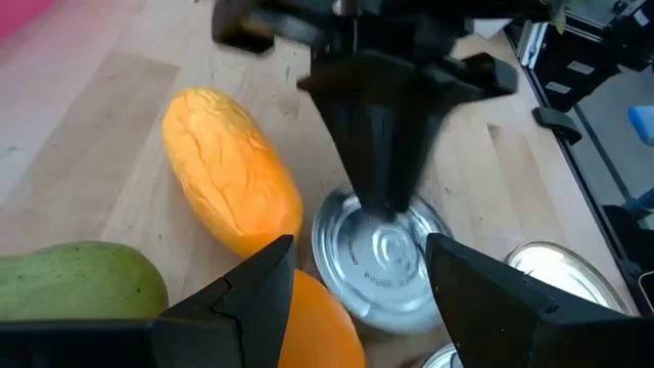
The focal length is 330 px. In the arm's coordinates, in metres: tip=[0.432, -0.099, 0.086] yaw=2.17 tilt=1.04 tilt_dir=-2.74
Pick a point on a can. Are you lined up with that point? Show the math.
Can: pixel (369, 248)
Spot straight below the gripper: (297, 318)
Gap right in the image ~ 0.025 m
Gap up in the image ~ 0.026 m
Image right, in the arm's axes = (cos(yaw), sin(yaw)) = (cos(2.17), sin(2.17)) = (-0.564, 0.826)
Image up, in the arm's axes = (-sin(yaw), cos(yaw)) = (-0.826, -0.564)
Move = gap right * image right + gap up * image up = 0.025 * (-0.564, 0.826) + 0.026 * (-0.826, -0.564) = (-0.036, 0.006) m
New position = tip + move = (0.432, -0.099) + (-0.036, 0.006) = (0.396, -0.093) m
Distance to move = sqrt((-0.036)**2 + 0.006**2) = 0.036 m
Lined up (within 0.02 m)? 0.036 >= 0.02, so no
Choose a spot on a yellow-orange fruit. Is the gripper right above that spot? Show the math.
Yellow-orange fruit: pixel (232, 174)
Spot straight below the gripper: (297, 318)
Gap right in the image ~ -0.046 m
Gap up in the image ~ 0.044 m
Image right, in the arm's axes = (cos(yaw), sin(yaw)) = (cos(2.17), sin(2.17)) = (-0.564, 0.826)
Image up, in the arm's axes = (-sin(yaw), cos(yaw)) = (-0.826, -0.564)
Move = gap right * image right + gap up * image up = -0.046 * (-0.564, 0.826) + 0.044 * (-0.826, -0.564) = (-0.010, -0.063) m
New position = tip + move = (0.432, -0.099) + (-0.010, -0.063) = (0.422, -0.162) m
Distance to move = sqrt((-0.010)**2 + (-0.063)**2) = 0.064 m
Lined up (within 0.02 m)? 0.064 >= 0.02, so no
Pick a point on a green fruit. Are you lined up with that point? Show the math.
Green fruit: pixel (85, 280)
Spot straight below the gripper: (297, 318)
Gap right in the image ~ -0.079 m
Gap up in the image ~ -0.015 m, ignoring height (the point only appears above the landing spot because of the viewpoint)
Image right, in the arm's axes = (cos(yaw), sin(yaw)) = (cos(2.17), sin(2.17)) = (-0.564, 0.826)
Image up, in the arm's axes = (-sin(yaw), cos(yaw)) = (-0.826, -0.564)
Move = gap right * image right + gap up * image up = -0.079 * (-0.564, 0.826) + (-0.015) * (-0.826, -0.564) = (0.057, -0.057) m
New position = tip + move = (0.432, -0.099) + (0.057, -0.057) = (0.489, -0.156) m
Distance to move = sqrt(0.057**2 + (-0.057)**2) = 0.081 m
Lined up (within 0.02 m)? 0.081 >= 0.02, so no
